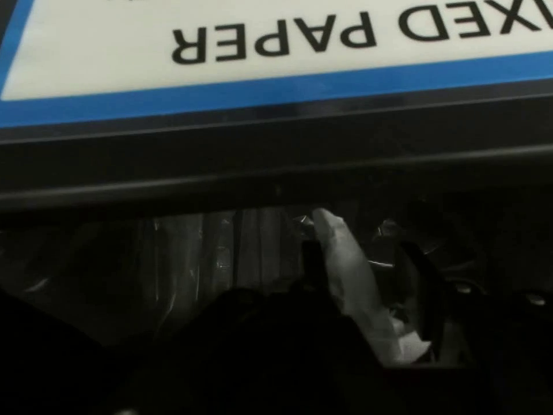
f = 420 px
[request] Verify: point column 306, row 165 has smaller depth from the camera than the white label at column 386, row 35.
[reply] Yes
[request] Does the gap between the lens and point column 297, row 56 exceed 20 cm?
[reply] No
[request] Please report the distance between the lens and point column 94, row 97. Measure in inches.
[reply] It's about 5.3 in away.
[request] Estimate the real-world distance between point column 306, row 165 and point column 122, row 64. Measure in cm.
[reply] Estimated: 7.3 cm.
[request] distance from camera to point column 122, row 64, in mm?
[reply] The camera is 142 mm from point column 122, row 64.
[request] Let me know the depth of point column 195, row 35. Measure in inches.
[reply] Close to 5.8 in.
